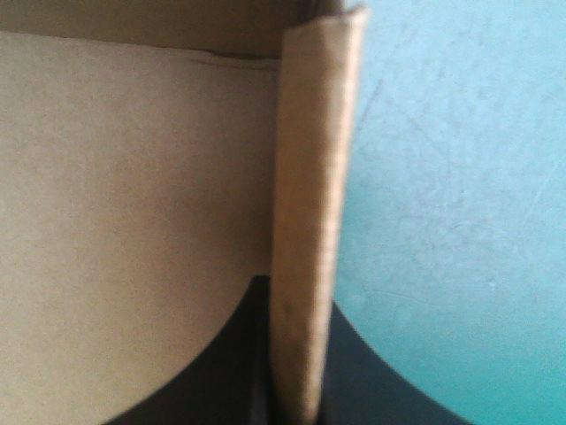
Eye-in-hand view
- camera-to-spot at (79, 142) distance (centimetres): 14.9
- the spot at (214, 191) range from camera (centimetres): 15.4
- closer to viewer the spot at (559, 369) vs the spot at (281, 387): spot at (281, 387)
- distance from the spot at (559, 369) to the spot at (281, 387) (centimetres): 15.7
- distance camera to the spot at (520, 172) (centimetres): 16.3
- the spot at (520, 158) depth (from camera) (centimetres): 16.2
